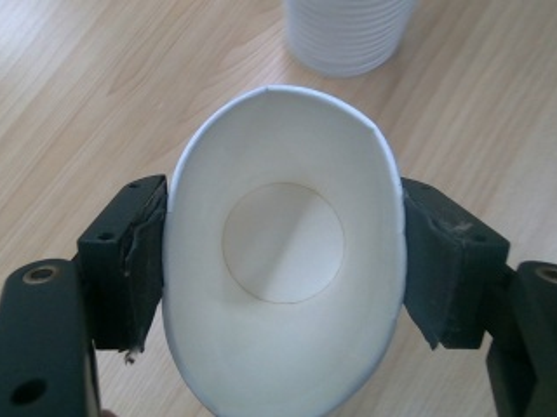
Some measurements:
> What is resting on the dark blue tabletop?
The tabletop is light wood-grain, not blue.
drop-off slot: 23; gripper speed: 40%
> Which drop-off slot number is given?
Slot 23
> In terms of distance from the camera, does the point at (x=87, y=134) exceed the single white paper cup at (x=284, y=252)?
Yes.
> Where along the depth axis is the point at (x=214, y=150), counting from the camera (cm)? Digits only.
10.5
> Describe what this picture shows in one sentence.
A black two-fingered gripper squeezes a white paper cup out of round above a light wood-grain surface, with another white ribbed item near the top edge.
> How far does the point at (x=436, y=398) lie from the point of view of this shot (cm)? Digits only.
19.0
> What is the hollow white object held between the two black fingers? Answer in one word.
Cup
